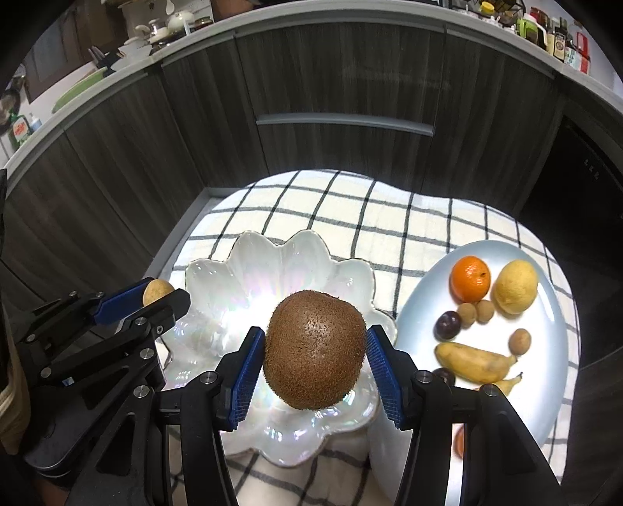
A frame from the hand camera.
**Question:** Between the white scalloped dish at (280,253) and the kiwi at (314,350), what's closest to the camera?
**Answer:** The kiwi.

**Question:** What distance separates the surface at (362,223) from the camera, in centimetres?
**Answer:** Around 30.3 centimetres.

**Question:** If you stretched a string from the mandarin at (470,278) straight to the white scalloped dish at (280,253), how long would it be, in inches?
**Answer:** Around 7.5 inches.

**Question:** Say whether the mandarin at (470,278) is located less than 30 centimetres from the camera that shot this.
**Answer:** Yes.

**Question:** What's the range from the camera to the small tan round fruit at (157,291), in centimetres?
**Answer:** Around 13.3 centimetres.

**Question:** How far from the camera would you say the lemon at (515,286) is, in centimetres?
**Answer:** Around 17.8 centimetres.

